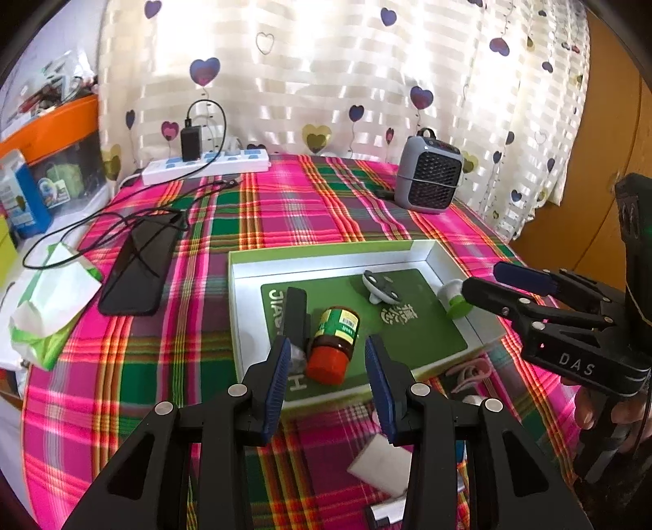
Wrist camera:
Q1. 1 centimetre wide hole, the red lid pass or not
Answer yes or no.
A1. no

Q2. The black phone and the power strip at (252, 160): which one is nearer to the camera?
A2. The black phone is the nearer one.

Q3. Let me know the depth of the red lid. Roughly is fine.
A3. I'd say 16 centimetres.

